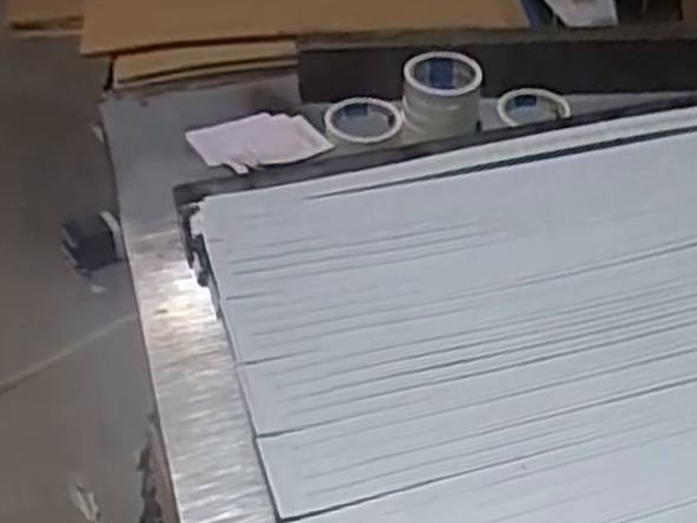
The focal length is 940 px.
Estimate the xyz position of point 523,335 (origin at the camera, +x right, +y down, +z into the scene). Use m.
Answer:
(0.153, 0.065, 0.804)

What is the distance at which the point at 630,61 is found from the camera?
44.52 inches

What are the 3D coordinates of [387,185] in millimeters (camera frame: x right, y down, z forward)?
(41, -74, 954)

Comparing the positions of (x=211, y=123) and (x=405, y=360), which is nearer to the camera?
(x=405, y=360)

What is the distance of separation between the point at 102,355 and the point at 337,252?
41.19 inches

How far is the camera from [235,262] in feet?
2.84

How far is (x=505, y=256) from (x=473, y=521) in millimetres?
296

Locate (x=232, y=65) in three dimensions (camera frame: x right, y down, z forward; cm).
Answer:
(-23.5, -40.6, 209.4)

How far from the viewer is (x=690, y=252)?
872 mm

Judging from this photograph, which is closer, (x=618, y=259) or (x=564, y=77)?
(x=618, y=259)

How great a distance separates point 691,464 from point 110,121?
759 mm

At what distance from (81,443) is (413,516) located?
1.21 m

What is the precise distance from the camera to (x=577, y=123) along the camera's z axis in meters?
1.01

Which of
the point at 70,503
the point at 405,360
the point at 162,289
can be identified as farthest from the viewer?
the point at 70,503

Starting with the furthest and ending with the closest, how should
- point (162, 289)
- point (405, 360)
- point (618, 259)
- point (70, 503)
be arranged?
point (70, 503) > point (162, 289) > point (618, 259) > point (405, 360)

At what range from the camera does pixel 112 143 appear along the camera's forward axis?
1.13 metres

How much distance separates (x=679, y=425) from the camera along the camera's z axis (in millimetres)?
727

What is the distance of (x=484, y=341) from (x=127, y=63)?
1.54 meters

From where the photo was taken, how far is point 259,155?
1.12 m

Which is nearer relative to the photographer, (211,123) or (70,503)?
(211,123)

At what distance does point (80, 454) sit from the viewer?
1744 millimetres

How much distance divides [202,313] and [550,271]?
0.34 m

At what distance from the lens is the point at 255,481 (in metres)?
0.80
